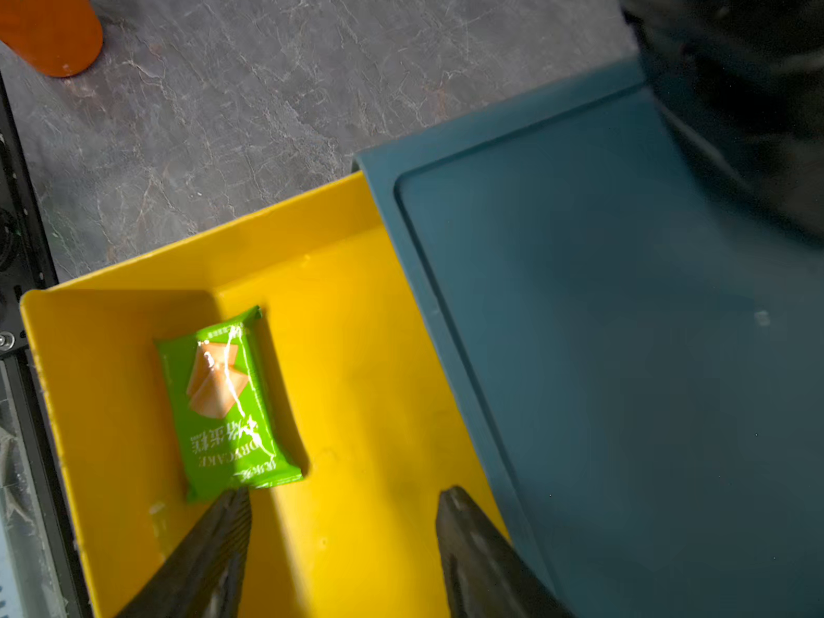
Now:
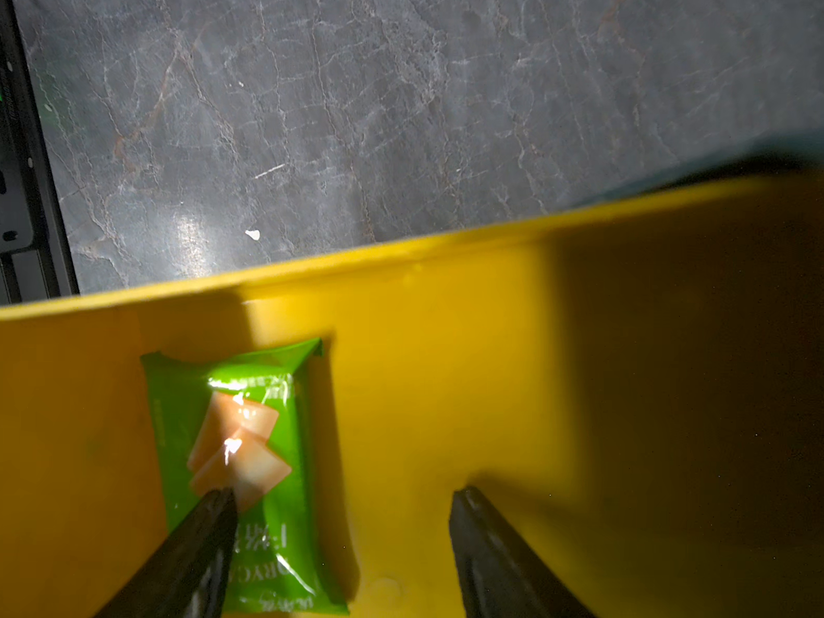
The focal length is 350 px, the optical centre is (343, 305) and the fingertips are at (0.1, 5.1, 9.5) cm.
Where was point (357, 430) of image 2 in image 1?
[289, 358]
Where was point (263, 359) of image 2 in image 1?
[221, 322]
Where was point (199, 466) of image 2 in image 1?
[195, 391]
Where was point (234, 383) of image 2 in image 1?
[209, 335]
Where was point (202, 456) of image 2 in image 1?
[195, 385]
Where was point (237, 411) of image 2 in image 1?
[214, 352]
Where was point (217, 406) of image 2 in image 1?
[201, 352]
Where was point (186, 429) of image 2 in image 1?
[183, 372]
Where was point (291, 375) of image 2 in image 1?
[242, 323]
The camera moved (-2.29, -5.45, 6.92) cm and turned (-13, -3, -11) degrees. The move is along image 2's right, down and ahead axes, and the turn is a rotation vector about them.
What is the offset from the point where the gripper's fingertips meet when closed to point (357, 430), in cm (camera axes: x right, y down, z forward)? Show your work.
Same point in image 1: (289, 358)
Lens distortion: small
Corrected for the turn = (289, 358) rotated by (13, 3, 11) degrees = (306, 269)
Disparity in y = 269 - 430 = -161 px
Pixels from centre = 269 - 305 = -36 px
Depth = (focal length × move down - pixels from centre × move ahead) / disparity = (350 × (-5.45) - (-36) × 6.92) / (-161) = (-1907.5 - (-249.12)) / (-161) = -1658.38 / (-161) = 10.3 cm
Right of the camera ≈ 0.4 cm
Down from the camera ≈ 3.4 cm
Offset = (right, down, depth) - fingertips = (0.4, 3.4, 10.3) - (0.1, 5.1, 9.5) = (0.3, -1.7, 0.8) cm
Between the fingers? maybe
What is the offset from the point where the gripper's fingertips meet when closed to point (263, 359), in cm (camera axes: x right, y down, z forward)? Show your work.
Same point in image 1: (221, 322)
Lens distortion: small
Corrected for the turn = (221, 322) rotated by (13, 3, 11) degrees = (245, 221)
Disparity in y = 221 - 359 = -138 px
Pixels from centre = 221 - 305 = -84 px
Depth = (focal length × move down - pixels from centre × move ahead) / disparity = (350 × (-5.45) - (-84) × 6.92) / (-138) = (-1907.5 - (-581.28)) / (-138) = -1326.22 / (-138) = 9.6 cm
Right of the camera = (x - centre x) × depth / focal length = (263 - 343) × 9.6 / 350 = -2.2 cm
Down from the camera = (y - centre y) × depth / focal length = (359 - 305) × 9.6 / 350 = 1.5 cm
Offset = (right, down, depth) - fingertips = (-2.2, 1.5, 9.6) - (0.1, 5.1, 9.5) = (-2.3, -3.6, 0.1) cm
Between the fingers? no
